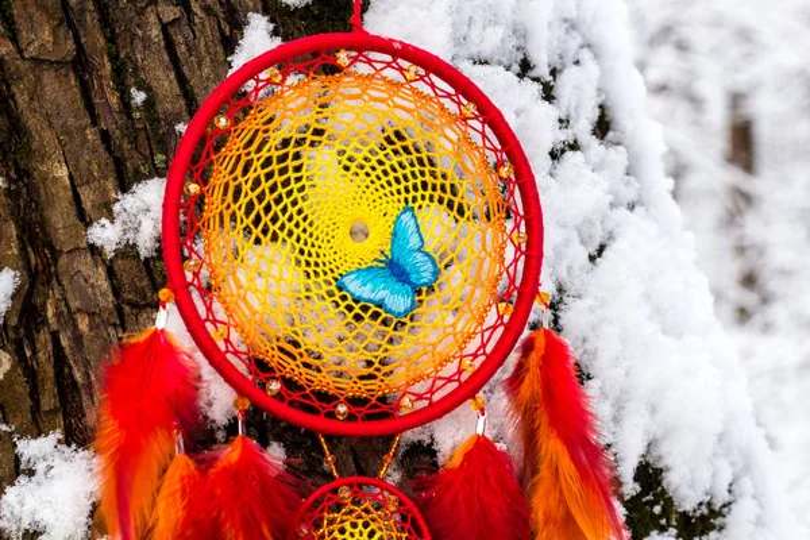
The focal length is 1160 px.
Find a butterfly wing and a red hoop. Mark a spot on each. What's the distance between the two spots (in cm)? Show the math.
Butterfly wing: pixel (412, 250), depth ≈ 47.8 cm
Red hoop: pixel (520, 274), depth ≈ 50.1 cm
Difference in the image plane ≈ 4.8 cm
Depth difference = 50.1 − 47.8 = 2.3 cm
Distance = √(difference in the image plane² + depth difference²) = √(4.8² + 2.3²) = 5.3 cm
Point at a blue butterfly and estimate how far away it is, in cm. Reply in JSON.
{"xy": [396, 270], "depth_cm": 47.9}
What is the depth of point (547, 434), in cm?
48.5
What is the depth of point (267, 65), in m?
0.464
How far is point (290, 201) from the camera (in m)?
0.482
